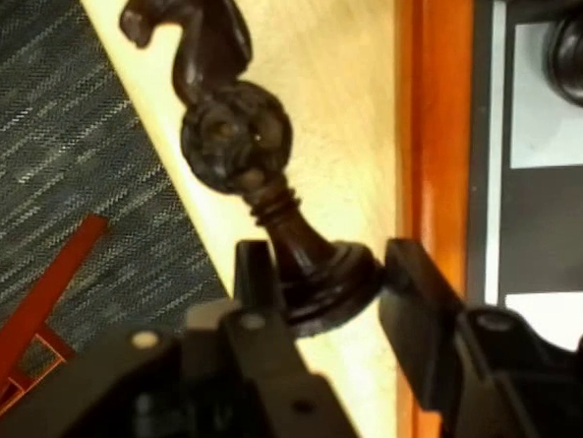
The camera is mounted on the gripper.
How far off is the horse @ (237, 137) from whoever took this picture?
Its depth is about 0.150 m.

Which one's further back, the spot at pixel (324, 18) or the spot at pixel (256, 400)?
The spot at pixel (324, 18) is the farther one.

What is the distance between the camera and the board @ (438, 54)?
The camera is 0.214 m from the board @ (438, 54).

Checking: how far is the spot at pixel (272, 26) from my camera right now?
0.222 m or so.

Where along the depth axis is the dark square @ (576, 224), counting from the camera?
Its depth is about 0.229 m.

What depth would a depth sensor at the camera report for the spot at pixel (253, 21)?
It's roughly 0.221 m from the lens.

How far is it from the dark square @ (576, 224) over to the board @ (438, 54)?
About 0.067 m apart.

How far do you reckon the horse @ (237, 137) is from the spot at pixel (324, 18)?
Roughly 0.086 m in a straight line.

